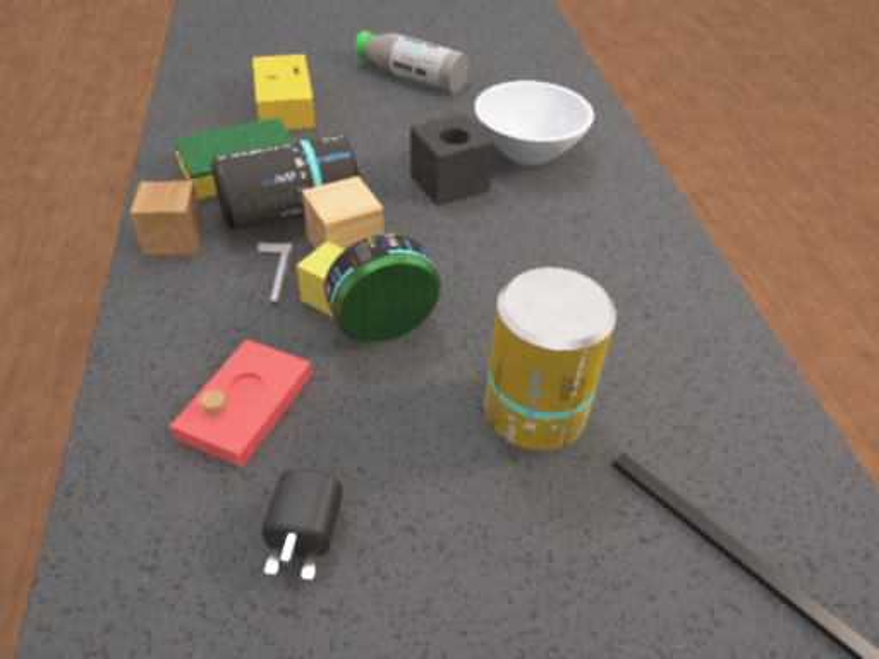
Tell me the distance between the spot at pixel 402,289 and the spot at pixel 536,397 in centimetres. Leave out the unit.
14
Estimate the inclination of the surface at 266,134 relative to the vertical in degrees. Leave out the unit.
90
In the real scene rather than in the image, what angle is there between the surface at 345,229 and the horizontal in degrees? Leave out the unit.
89
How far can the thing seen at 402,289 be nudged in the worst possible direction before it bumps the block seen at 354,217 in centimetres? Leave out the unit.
6
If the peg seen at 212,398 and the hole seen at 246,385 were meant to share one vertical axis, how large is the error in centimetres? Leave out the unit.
3
